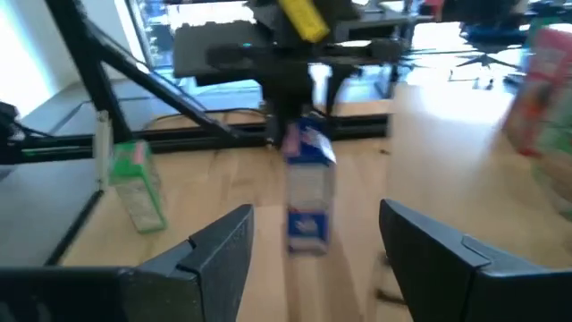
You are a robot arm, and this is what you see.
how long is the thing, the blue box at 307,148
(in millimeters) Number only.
141
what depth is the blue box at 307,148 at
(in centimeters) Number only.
25.8
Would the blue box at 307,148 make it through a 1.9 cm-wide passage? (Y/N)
N.
